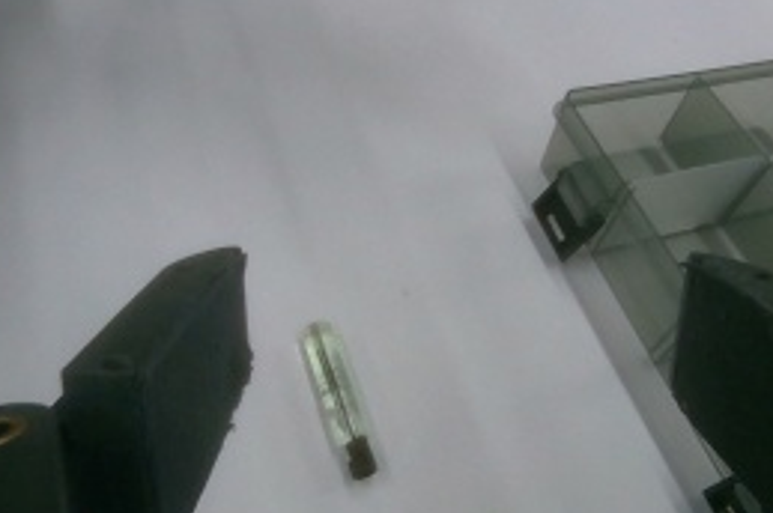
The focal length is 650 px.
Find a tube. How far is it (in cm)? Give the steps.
Position in the image: (332, 392)
Opposite edges: (314, 322), (362, 479)
Span in pixels = √((362 − 314)² + (479 − 322)²) = 164 px
Actual span ≈ 5.4 cm
Distance from the camera = focal length × actual span / span in pixels = 650 × 5.4 / 164 = 21.4 cm
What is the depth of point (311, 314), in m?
0.225
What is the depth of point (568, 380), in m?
0.223
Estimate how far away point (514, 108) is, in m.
0.299
